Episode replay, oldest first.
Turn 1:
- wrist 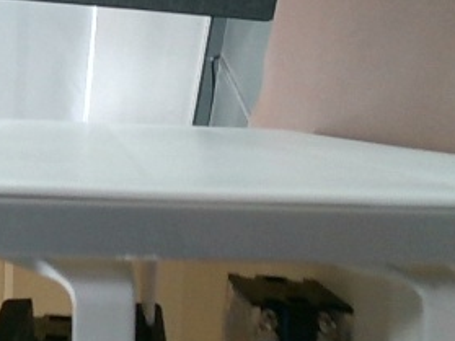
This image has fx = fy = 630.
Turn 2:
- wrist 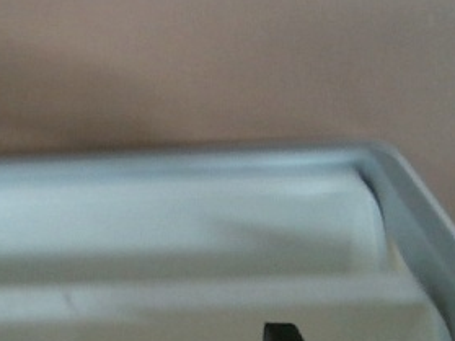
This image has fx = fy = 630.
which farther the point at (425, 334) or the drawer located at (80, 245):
the drawer located at (80, 245)
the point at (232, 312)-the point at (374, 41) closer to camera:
the point at (232, 312)
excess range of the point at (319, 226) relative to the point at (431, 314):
72 mm
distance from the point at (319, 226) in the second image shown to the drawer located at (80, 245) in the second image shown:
109 mm
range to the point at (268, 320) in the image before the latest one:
190 mm
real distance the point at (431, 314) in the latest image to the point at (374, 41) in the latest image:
112 mm
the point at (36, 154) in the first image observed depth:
178 mm
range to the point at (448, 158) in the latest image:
308 mm
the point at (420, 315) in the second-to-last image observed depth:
141 mm
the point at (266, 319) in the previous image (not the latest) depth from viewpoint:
190 mm
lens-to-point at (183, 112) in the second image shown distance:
283 mm
